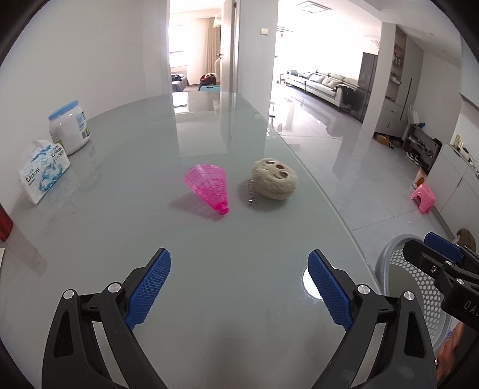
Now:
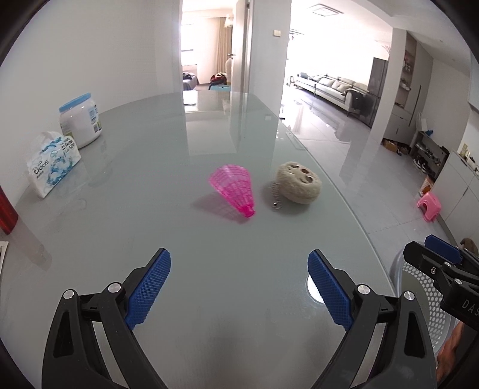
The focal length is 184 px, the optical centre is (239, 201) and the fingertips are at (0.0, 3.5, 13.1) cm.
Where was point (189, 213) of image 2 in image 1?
[170, 213]
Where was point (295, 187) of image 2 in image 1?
[268, 183]
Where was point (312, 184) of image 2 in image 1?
[287, 179]
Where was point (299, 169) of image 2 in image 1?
[274, 165]
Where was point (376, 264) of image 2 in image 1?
[358, 259]
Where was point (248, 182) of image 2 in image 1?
[222, 181]
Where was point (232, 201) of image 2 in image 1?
[206, 200]
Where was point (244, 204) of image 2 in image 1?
[218, 202]
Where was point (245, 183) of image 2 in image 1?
[219, 182]
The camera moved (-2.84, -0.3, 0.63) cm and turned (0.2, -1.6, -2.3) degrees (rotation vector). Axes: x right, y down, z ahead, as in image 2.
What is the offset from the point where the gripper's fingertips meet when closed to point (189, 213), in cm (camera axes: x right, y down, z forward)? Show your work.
In image 1: (170, 213)
Lens distortion: too large to triangulate
Depth by eye ~ 25.2 cm
Right of the camera ~ -7.0 cm
Down from the camera ~ 1.7 cm
Offset = (right, down, depth) - fingertips = (-7.0, 1.7, 25.2) - (0.0, 3.5, 13.1) = (-7.0, -1.8, 12.1) cm
Between the fingers? no
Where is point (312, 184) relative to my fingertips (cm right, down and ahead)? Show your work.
In image 1: (287, 179)
Lens distortion: too large to triangulate
Depth by eye ~ 24.6 cm
Right of the camera ~ 10.4 cm
Down from the camera ~ -2.4 cm
Offset = (right, down, depth) - fingertips = (10.4, -2.4, 24.6) - (0.0, 3.5, 13.1) = (10.4, -5.9, 11.5) cm
Between the fingers? no
